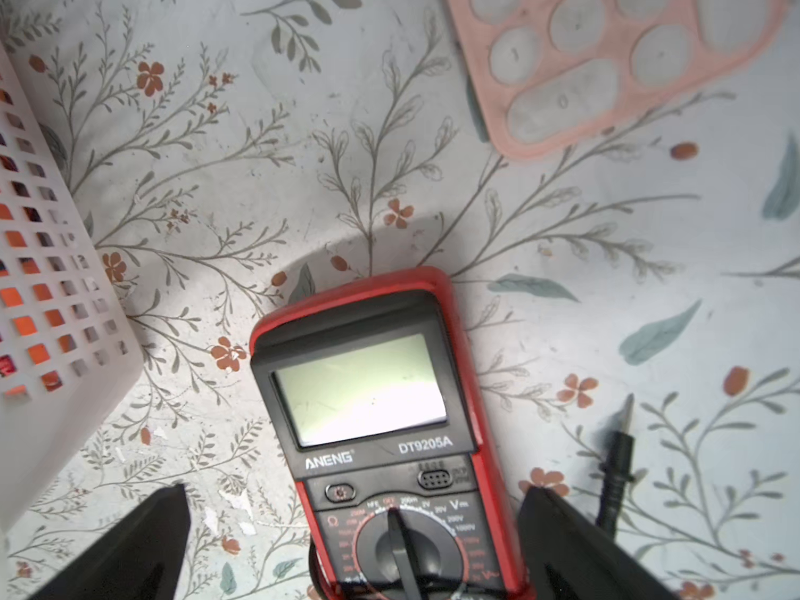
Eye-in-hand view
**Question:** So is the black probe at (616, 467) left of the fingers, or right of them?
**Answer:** Right

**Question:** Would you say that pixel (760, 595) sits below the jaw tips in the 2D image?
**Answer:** Yes

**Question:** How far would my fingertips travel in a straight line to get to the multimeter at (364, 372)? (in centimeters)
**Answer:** 5 centimetres

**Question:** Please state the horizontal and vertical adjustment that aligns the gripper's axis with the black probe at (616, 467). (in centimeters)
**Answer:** Right: 11 centimetres; down: 4 centimetres

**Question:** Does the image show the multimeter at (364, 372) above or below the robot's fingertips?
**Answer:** Above

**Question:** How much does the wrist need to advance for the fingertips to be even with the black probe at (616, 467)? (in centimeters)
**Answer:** 4 centimetres

